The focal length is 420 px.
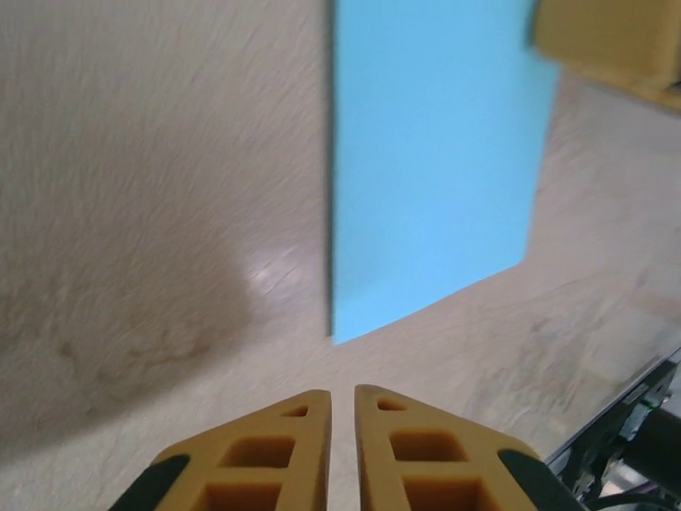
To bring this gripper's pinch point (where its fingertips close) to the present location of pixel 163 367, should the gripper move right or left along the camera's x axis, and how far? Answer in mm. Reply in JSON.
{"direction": "left", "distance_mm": 40}

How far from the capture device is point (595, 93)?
165 millimetres

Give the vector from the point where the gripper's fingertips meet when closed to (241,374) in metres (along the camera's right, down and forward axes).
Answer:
(-0.026, -0.003, 0.014)

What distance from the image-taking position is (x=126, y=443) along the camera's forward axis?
0.095m

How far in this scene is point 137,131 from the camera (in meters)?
0.075

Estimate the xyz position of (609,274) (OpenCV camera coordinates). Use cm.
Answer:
(16.3, 1.3, 24.5)

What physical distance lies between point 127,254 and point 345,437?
10.0 centimetres

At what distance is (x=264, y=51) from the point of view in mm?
83

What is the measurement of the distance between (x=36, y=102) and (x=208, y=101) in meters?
0.028

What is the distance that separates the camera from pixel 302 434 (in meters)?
0.070

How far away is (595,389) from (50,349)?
1.164 ft

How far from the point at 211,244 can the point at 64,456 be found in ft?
0.179

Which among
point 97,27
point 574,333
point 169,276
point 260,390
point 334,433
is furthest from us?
point 574,333

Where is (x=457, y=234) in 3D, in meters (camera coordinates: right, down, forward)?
(0.041, -0.006, 0.142)

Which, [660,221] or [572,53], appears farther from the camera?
[660,221]

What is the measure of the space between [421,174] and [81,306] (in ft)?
0.302

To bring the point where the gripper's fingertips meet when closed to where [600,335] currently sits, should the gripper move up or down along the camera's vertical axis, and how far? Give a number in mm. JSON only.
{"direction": "down", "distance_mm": 21}

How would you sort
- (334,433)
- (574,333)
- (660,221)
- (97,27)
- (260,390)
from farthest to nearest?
(660,221)
(574,333)
(334,433)
(260,390)
(97,27)

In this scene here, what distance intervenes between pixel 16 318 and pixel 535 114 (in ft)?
0.521

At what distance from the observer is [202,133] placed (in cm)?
8.2

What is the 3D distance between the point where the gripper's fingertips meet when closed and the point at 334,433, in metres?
0.053

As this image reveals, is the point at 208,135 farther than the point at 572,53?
No

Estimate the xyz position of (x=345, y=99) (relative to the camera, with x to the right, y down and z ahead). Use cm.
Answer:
(0.2, -3.6, 9.8)

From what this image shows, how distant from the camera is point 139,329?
3.45 inches

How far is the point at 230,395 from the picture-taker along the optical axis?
0.108m

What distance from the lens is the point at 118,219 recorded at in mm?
78

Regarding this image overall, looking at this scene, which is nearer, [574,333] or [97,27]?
[97,27]
